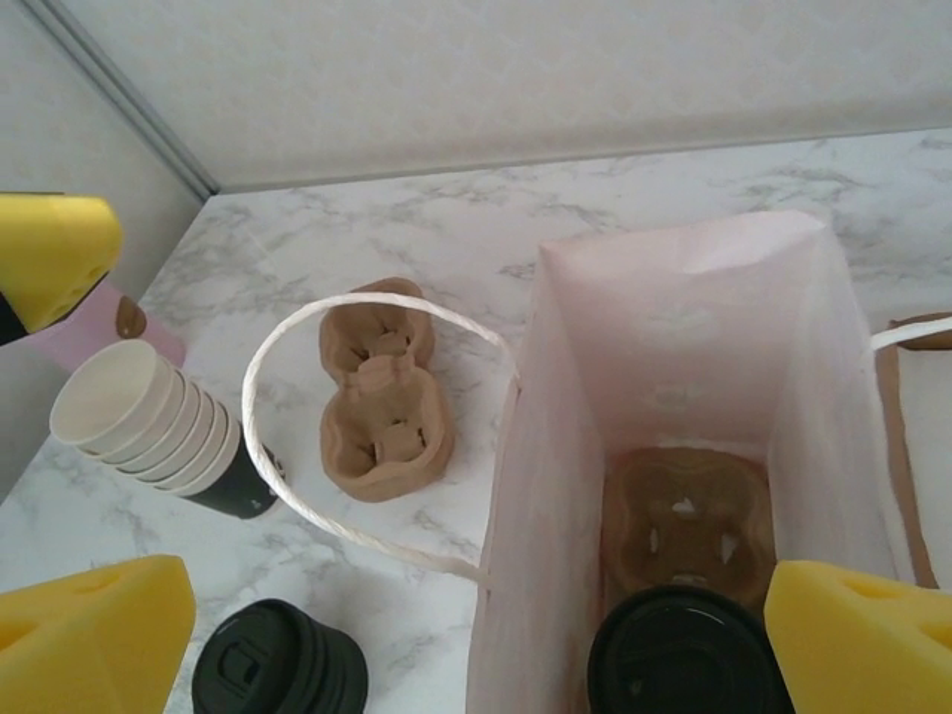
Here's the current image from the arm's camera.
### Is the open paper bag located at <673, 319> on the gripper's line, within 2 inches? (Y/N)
N

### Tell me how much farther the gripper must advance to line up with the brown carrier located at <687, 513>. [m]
The forward distance from the fingertips along the gripper's pointing direction to the brown carrier located at <687, 513> is 0.267 meters.

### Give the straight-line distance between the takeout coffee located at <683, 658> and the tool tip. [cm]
Right now, the takeout coffee located at <683, 658> is 21.3 centimeters from the gripper tips.

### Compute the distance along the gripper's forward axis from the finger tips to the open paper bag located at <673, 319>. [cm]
The open paper bag located at <673, 319> lies ahead of the gripper tips, along the gripper axis, by 18.7 centimeters.

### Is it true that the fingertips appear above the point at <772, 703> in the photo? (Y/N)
Y.

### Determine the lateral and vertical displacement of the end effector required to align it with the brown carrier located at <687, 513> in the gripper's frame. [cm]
To line the gripper up with the brown carrier located at <687, 513> in its own frame, it should move 14.9 centimeters right and 20.2 centimeters down.

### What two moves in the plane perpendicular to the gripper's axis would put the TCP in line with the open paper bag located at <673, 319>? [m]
Aligning the claw with the open paper bag located at <673, 319> in gripper coordinates takes 0.089 meters right and 0.024 meters down.

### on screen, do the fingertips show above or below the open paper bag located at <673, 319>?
The fingertips appear below the open paper bag located at <673, 319> in the shot.

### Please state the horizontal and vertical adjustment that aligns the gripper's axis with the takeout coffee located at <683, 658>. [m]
In the end effector's frame, pointing the fingers straight at the takeout coffee located at <683, 658> calls for a shift of 0.091 meters right and 0.156 meters down.

